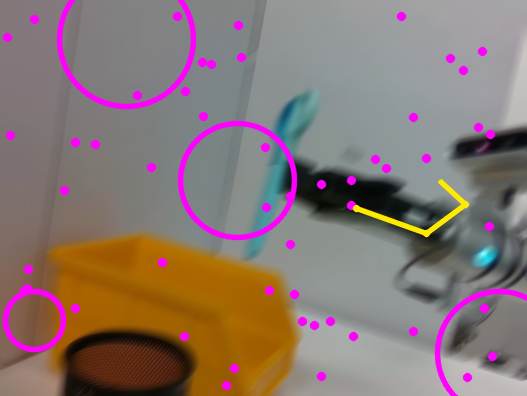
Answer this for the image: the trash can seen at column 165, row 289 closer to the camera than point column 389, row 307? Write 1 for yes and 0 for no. 1
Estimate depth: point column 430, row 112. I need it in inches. ~29.3 inches.
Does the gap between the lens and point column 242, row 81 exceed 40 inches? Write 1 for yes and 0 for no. 0
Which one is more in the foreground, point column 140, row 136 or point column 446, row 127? Point column 140, row 136.
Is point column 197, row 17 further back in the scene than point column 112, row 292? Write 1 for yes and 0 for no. 1
